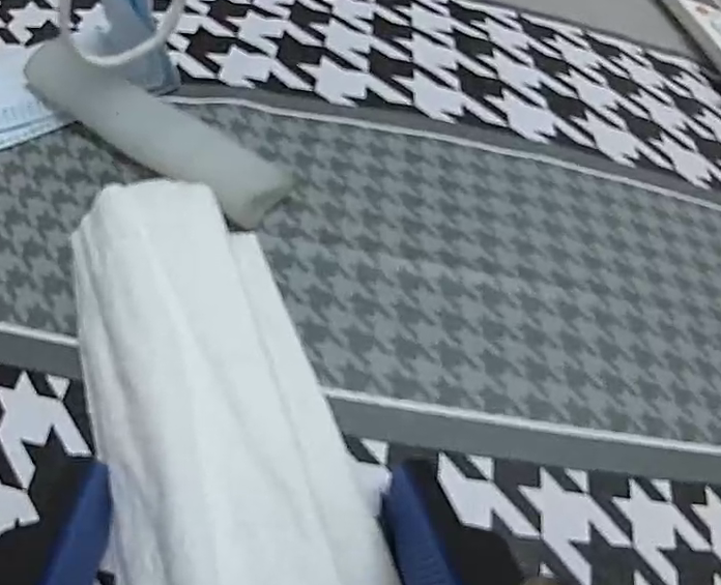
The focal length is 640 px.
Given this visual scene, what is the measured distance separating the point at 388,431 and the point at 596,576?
5.8cm

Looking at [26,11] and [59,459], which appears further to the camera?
[26,11]

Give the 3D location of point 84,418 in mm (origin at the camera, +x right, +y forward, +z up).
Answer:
(-60, 128, -28)

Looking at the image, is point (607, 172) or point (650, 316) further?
point (607, 172)

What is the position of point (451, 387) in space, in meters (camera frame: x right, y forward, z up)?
(0.022, 0.148, -0.022)

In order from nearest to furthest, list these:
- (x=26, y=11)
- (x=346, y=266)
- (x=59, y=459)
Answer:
(x=59, y=459) < (x=346, y=266) < (x=26, y=11)

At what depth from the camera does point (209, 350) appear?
0.119 meters

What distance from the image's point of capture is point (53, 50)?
0.190 m

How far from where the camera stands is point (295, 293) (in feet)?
0.522

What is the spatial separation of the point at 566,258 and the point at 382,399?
0.077 metres

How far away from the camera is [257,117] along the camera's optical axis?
0.204 metres

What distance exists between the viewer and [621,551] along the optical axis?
0.417ft

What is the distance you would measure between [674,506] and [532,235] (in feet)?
0.290

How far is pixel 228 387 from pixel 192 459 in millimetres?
16

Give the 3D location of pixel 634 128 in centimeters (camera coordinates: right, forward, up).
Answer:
(11.5, 24.0, 6.7)

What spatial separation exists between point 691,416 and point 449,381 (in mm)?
71

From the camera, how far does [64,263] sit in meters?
0.154

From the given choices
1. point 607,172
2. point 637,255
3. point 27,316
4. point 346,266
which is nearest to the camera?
point 27,316

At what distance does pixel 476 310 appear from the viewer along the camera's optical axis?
16.5cm

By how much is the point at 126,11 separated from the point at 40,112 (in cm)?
4.9

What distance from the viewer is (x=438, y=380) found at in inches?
5.87

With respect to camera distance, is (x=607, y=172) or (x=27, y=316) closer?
(x=27, y=316)

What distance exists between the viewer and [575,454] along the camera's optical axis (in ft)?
0.465
